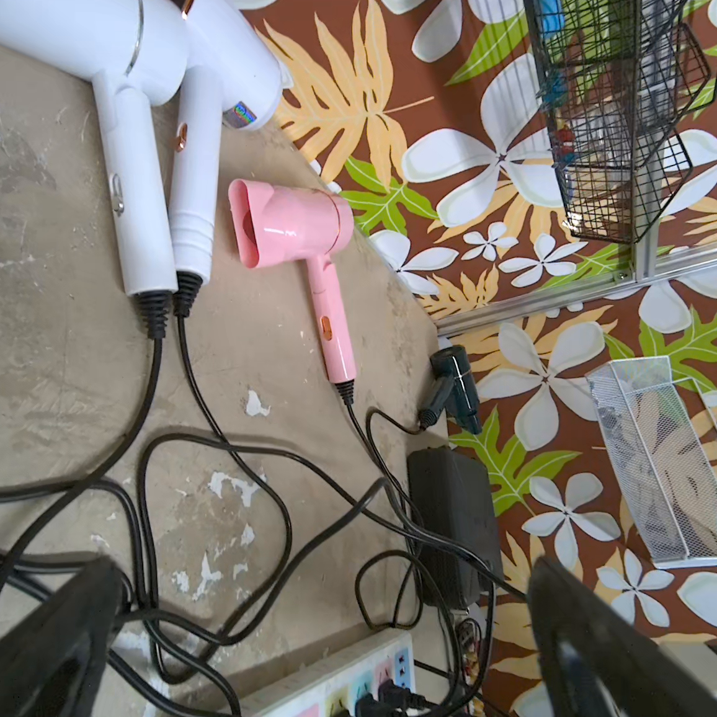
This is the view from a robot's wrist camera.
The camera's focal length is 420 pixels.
Distance from the fingertips to the white power strip: 27.5cm.
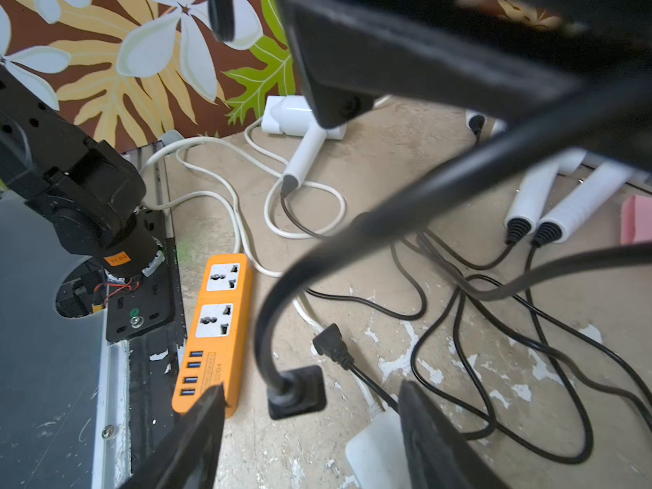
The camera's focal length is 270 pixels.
Distance from the fingertips to the black plug at (329, 343): 16.5cm.
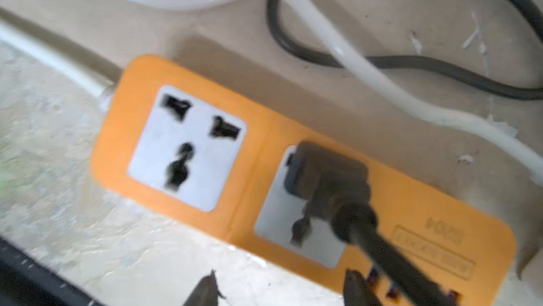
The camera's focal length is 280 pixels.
Distance from the fingertips to the small orange power strip: 5.4cm.
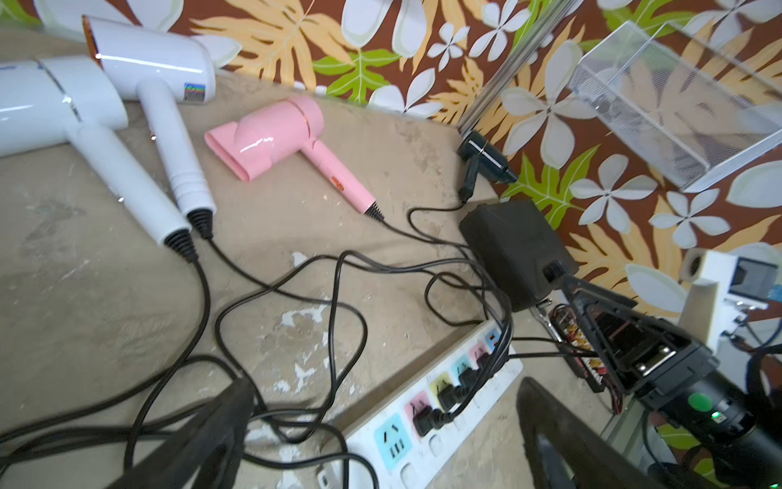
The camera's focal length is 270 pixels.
Distance from the fingertips to the white power strip: 22.9cm.
